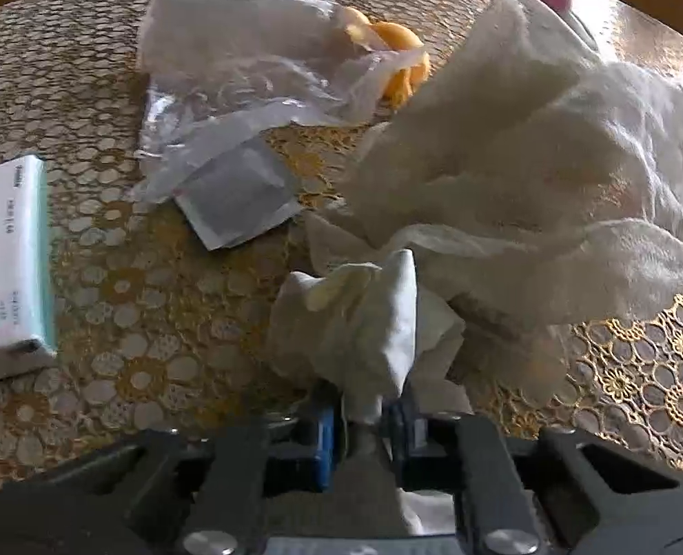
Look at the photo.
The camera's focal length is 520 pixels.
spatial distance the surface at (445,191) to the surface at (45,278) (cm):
16.4
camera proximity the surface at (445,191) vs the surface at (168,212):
surface at (445,191)
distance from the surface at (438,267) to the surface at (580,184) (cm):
5.9
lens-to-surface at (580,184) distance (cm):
16.4
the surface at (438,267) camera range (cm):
17.1
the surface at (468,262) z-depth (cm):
16.7
